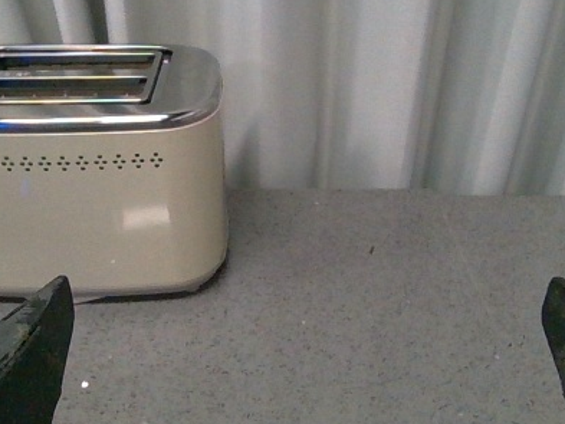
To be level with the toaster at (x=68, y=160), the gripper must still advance 11.0 inches.
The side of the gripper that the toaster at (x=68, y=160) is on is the left.
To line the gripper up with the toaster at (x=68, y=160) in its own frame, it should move 5.4 inches left and 5.2 inches down.
